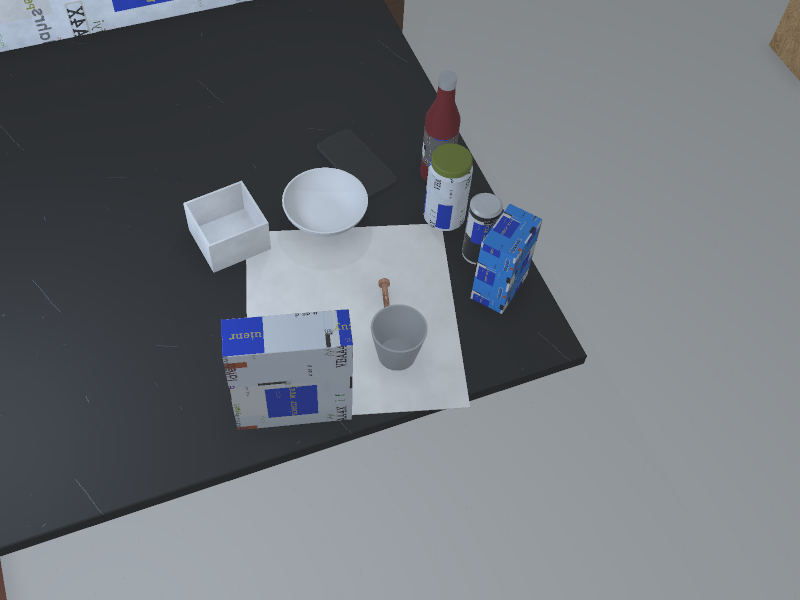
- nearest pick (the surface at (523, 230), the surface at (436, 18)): The surface at (523, 230).
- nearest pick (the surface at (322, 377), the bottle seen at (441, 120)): The surface at (322, 377).
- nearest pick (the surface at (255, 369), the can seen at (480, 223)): The surface at (255, 369).
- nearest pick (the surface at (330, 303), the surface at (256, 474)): The surface at (330, 303).
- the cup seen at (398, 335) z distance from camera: 1.51 m.
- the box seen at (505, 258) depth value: 1.44 m.
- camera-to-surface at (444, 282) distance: 1.59 m.
